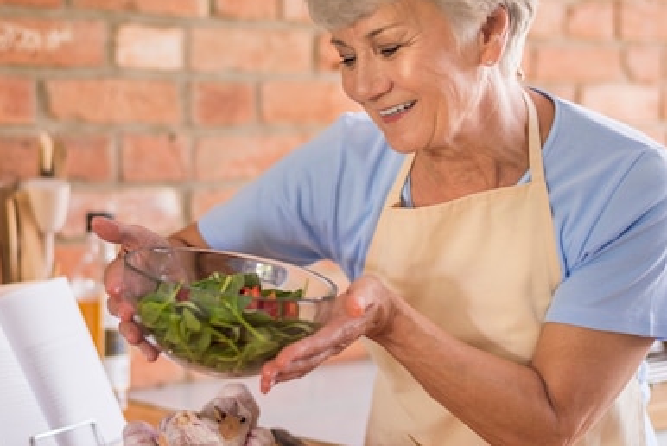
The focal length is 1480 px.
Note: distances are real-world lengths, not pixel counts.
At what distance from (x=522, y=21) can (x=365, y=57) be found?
0.64 ft

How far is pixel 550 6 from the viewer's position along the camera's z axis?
286 cm

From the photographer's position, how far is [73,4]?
223cm

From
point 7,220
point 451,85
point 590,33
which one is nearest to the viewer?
point 451,85

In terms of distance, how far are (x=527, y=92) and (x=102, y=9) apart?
30.5 inches

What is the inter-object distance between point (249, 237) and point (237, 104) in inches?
21.9

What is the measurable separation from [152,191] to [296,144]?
30 centimetres

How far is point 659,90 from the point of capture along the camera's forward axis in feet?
10.1

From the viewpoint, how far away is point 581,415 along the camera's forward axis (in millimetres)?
1571

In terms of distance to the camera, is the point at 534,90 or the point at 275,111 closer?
the point at 534,90

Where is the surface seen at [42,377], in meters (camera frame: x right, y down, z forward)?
(-0.35, 0.18, 1.76)

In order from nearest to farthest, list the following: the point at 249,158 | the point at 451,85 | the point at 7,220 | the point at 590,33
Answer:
the point at 451,85, the point at 7,220, the point at 249,158, the point at 590,33

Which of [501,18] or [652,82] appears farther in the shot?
[652,82]

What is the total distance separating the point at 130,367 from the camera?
91.2 inches

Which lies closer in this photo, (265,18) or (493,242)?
(493,242)

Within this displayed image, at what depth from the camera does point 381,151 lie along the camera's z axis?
6.10 ft

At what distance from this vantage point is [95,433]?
1.81m

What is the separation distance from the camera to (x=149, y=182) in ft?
7.68

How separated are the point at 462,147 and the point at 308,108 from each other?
854mm

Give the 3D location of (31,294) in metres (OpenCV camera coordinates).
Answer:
(-0.37, 0.09, 1.80)

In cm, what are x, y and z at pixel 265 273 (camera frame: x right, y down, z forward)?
(-8, 6, 165)

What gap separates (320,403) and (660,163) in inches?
33.0

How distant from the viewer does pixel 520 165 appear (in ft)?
5.63
